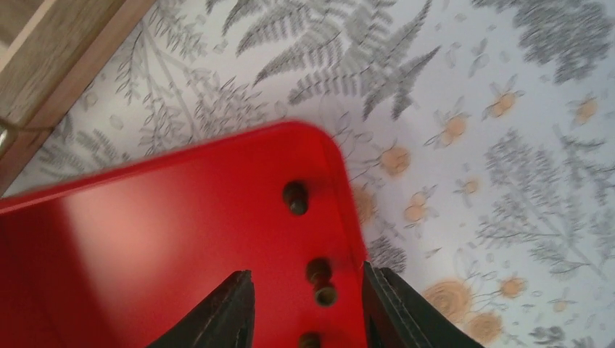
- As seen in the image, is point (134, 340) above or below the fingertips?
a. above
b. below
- b
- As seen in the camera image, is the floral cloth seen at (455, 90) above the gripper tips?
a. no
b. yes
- b
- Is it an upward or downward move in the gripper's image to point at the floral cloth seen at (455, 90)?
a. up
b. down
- a
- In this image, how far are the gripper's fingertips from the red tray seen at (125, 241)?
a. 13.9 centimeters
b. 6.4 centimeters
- a
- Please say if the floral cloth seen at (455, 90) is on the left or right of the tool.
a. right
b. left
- a
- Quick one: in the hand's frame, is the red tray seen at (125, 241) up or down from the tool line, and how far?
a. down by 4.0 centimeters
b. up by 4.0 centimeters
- a
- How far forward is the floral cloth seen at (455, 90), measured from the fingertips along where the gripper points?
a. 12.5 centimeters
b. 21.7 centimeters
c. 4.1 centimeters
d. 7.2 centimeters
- a
